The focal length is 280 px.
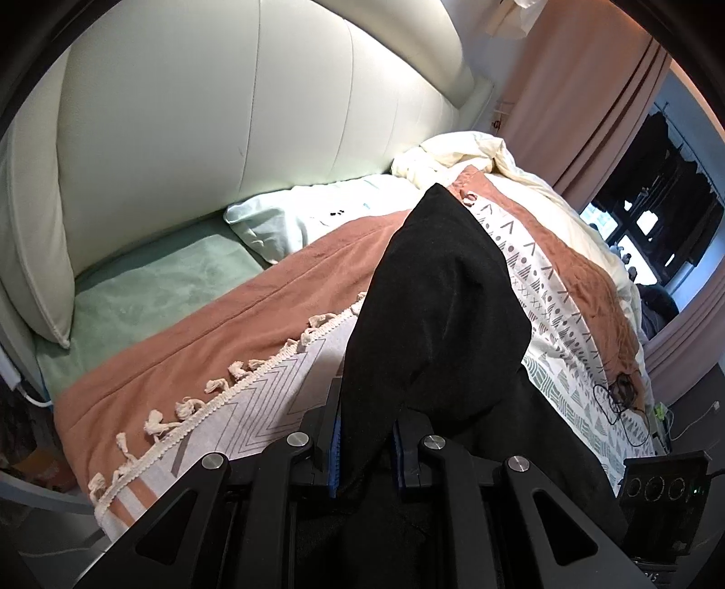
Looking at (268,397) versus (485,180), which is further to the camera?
(485,180)

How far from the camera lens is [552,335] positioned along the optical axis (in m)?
0.622

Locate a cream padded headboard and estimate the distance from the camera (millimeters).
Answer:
(227, 113), 235 millimeters

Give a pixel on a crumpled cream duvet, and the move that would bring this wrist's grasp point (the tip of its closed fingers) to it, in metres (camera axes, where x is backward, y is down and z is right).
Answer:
(476,154), offset (-0.711, -0.621, 0.413)

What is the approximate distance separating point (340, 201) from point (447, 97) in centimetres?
93.9

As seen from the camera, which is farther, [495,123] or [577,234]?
[495,123]

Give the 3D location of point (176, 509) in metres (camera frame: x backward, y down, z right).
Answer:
(-0.044, 0.048, -0.046)

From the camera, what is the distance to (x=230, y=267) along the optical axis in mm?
357

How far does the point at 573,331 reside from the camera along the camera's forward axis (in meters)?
0.638

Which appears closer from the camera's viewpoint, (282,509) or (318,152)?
(282,509)

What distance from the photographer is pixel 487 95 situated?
106.8 cm

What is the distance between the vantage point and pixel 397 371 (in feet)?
0.319

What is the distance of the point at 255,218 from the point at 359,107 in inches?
12.53

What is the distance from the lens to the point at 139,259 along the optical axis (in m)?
0.280

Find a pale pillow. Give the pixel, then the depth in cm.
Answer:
[308,209], 38.8 cm

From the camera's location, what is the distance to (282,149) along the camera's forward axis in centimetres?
35.8

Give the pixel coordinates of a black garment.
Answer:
(444, 290)

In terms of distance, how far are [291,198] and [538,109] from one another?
152.0 centimetres

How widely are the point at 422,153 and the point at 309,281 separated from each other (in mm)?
730

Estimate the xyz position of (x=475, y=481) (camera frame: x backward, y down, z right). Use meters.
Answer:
(-0.058, 0.043, 0.029)

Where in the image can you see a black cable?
[616,399]

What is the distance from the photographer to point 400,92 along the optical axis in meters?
0.545
